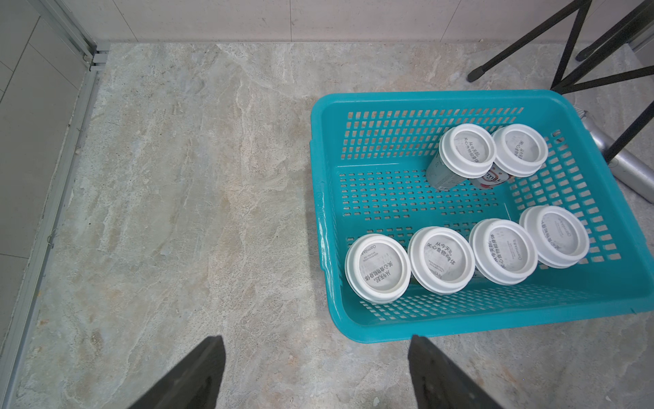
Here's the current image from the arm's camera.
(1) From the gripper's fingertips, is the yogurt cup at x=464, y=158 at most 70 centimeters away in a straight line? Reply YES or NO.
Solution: YES
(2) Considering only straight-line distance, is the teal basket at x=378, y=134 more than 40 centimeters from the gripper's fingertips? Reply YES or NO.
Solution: NO
